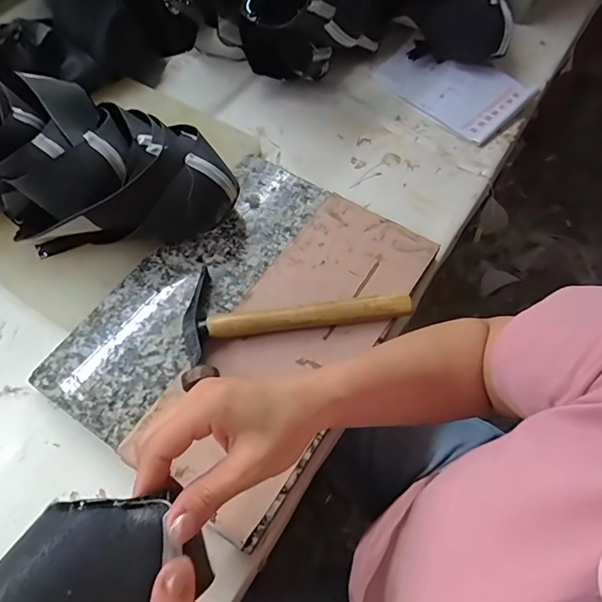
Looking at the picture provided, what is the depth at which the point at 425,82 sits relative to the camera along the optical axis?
69.3cm

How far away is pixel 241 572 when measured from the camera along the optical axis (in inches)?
15.72

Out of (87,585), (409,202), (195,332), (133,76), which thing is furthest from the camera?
(133,76)

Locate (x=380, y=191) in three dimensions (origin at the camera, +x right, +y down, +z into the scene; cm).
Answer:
(10.5, -14.5, 60.1)

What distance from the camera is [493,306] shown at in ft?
4.341

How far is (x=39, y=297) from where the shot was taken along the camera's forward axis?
1.682 ft

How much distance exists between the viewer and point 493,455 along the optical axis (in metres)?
0.291

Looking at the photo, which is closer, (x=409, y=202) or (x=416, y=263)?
(x=416, y=263)

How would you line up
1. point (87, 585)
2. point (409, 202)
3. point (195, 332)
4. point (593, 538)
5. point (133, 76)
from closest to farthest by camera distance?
point (593, 538) < point (87, 585) < point (195, 332) < point (409, 202) < point (133, 76)

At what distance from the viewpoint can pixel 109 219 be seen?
48.8 cm

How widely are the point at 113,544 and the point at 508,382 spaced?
276mm

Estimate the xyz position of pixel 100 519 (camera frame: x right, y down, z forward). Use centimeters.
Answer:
(-10.7, 11.6, 24.0)

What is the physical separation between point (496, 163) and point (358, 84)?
0.788 feet

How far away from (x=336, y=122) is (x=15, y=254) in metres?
0.454

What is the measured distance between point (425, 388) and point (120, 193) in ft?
1.175

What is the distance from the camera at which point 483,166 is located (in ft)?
2.058

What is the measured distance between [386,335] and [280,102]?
0.381 meters

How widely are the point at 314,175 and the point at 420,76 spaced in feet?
0.865

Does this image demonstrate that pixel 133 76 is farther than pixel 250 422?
Yes

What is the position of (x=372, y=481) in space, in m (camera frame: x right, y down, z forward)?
(0.161, 0.408, 1.017)

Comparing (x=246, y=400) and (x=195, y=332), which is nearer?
(x=246, y=400)

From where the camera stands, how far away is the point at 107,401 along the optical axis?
44.2 cm

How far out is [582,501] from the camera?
0.724ft
